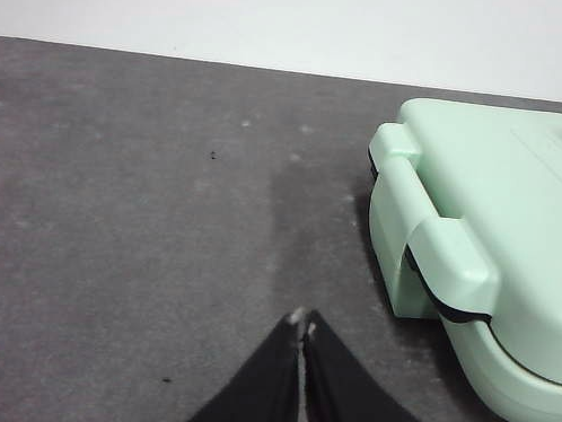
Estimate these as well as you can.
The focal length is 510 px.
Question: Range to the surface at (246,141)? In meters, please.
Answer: 0.496 m.

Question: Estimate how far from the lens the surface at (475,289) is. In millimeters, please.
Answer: 225 mm.

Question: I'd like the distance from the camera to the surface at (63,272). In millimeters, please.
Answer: 311 mm.

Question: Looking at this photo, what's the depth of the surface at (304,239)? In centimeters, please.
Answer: 36.9 cm.

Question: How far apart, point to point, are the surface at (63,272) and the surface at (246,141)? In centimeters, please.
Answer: 23.2 cm.

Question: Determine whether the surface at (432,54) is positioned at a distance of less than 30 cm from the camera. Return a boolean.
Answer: False

